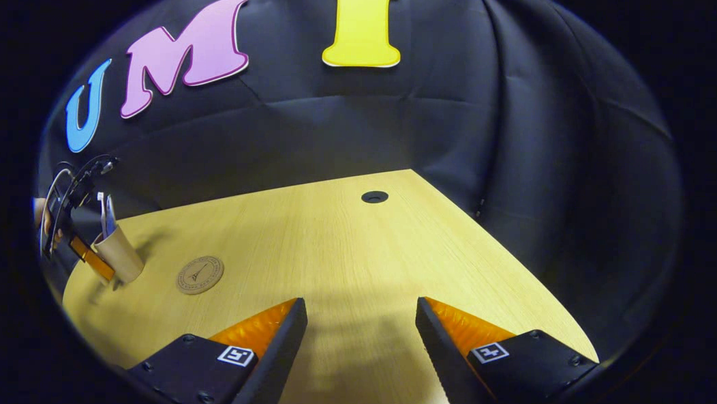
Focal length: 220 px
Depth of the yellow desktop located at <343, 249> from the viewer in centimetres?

29.0 centimeters

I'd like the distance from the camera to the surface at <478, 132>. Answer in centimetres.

46.5 centimeters

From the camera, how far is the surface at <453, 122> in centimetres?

46.9 centimeters

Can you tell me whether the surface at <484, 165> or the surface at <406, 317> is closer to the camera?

the surface at <406, 317>

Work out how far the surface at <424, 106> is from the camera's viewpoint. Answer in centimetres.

44.5 centimeters

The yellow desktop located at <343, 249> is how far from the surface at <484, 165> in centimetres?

44.8 centimeters

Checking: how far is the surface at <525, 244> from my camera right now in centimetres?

43.0 centimeters

